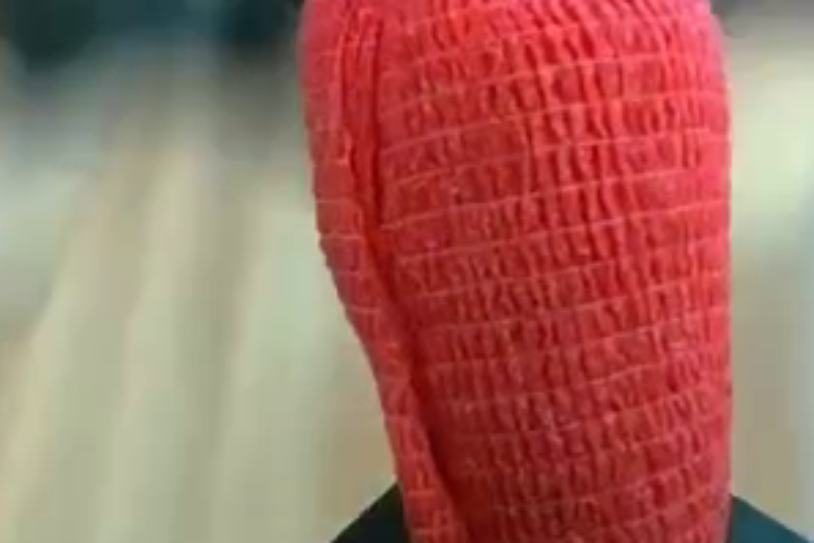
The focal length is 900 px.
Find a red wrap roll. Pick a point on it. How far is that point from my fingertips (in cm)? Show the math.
Where the fingertips would meet: pixel (574, 504), depth ≈ 10.9 cm
Red wrap roll: pixel (533, 272), depth ≈ 6.7 cm
Forward = object depth − fingertip depth = 6.7 − 10.9 = -4.2 cm
Right of the fingertips ≈ -0.7 cm
Down from the fingertips ≈ -2.4 cm
Total distance = √(forward² + right² + down²) = √((-4.2)² + (-0.7)² + (-2.4)²) = 4.9 cm
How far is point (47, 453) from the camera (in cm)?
37.8
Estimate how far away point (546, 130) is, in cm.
6.6
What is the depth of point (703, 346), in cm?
7.2
